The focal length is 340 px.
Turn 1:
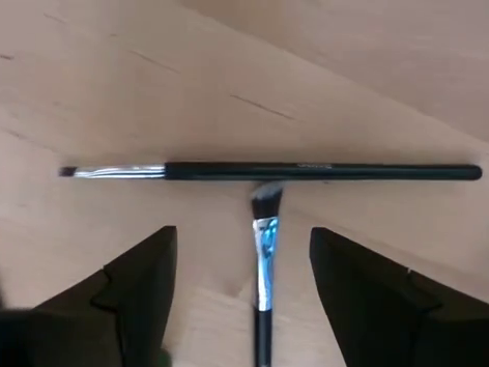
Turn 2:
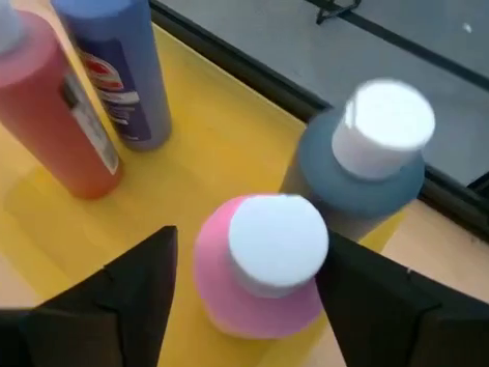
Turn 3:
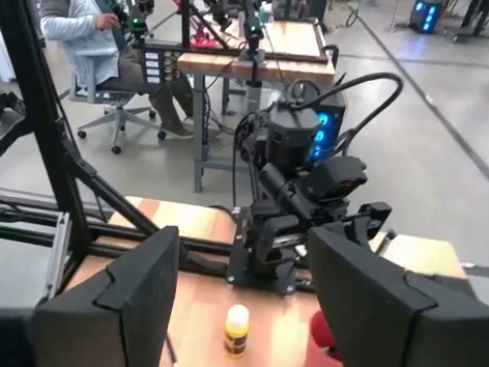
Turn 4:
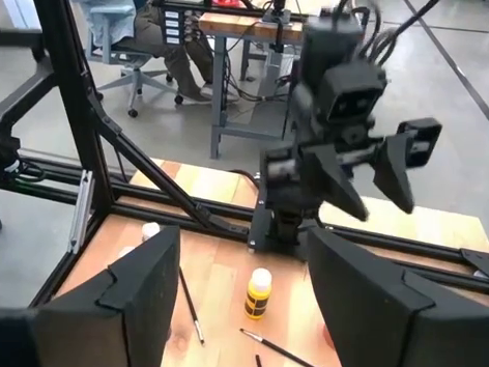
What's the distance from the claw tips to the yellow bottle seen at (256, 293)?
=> 40.1 cm
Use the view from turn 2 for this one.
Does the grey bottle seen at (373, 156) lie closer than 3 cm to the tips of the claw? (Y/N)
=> N
